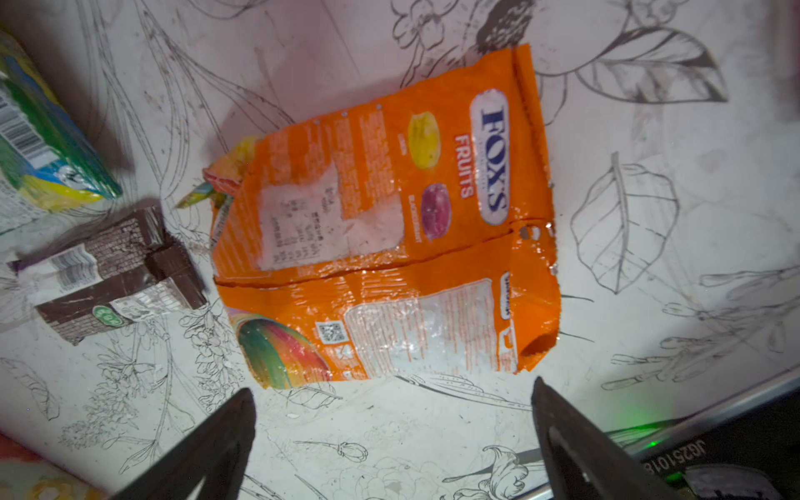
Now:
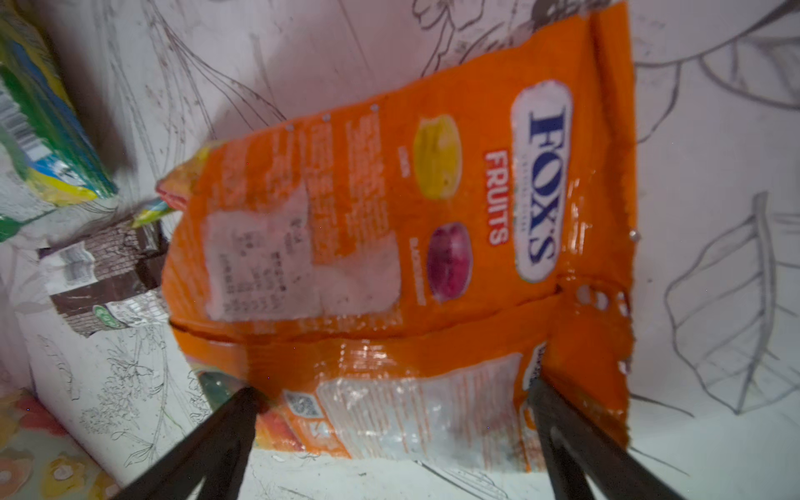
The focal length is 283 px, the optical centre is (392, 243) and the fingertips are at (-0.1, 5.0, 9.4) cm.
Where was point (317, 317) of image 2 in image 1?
[346, 258]
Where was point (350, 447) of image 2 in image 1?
[366, 365]
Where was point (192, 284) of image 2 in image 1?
[246, 243]
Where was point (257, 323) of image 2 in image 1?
[299, 267]
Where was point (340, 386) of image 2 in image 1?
[361, 309]
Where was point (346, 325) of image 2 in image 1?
[367, 261]
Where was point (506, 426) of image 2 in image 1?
[484, 341]
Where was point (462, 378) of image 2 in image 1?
[448, 295]
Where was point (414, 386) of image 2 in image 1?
[415, 303]
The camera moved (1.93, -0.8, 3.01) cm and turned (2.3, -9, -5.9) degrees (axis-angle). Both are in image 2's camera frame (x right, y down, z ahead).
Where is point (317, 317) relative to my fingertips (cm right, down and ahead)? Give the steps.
In image 1: (346, 258)
Lens distortion: small
With the camera's turn undone = (346, 258) rotated by (-2.3, 9, 5.9) degrees = (389, 267)
Parallax in x = 389 - 317 = 72 px
Pixels from centre = 389 - 392 = -3 px
Depth = (focal length × move right - pixels from centre × move ahead) / parallax = (283 × 1.93 - (-3) × 3.01) / 72 = (546.19 - (-9.03)) / 72 = 555.22 / 72 = 7.7 cm
Right of the camera = (x - centre x) × depth / focal length = (317 - 392) × 7.7 / 283 = -2.0 cm
Down from the camera = (y - centre y) × depth / focal length = (317 - 243) × 7.7 / 283 = 2.0 cm
Offset = (right, down, depth) - fingertips = (-2.0, 2.0, 7.7) - (-0.1, 5.0, 9.4) = (-1.9, -3.0, -1.7) cm
Between the fingers? no
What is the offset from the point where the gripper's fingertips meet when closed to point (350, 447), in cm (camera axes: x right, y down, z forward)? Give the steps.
In image 1: (366, 365)
Lens distortion: small
With the camera's turn undone = (366, 365) rotated by (-2.3, 9, 5.9) degrees = (397, 377)
Parallax in y = 377 - 447 = -70 px
Pixels from centre = 377 - 243 = 134 px
Depth = (focal length × move down - pixels from centre × move ahead) / parallax = (283 × (-0.8) - 134 × 3.01) / (-70) = (-226.4 - 403.34) / (-70) = -629.74 / (-70) = 9.0 cm
Right of the camera ≈ -1.3 cm
Down from the camera ≈ 6.1 cm
Offset = (right, down, depth) - fingertips = (-1.3, 6.1, 9.0) - (-0.1, 5.0, 9.4) = (-1.2, 1.1, -0.4) cm
Between the fingers? yes
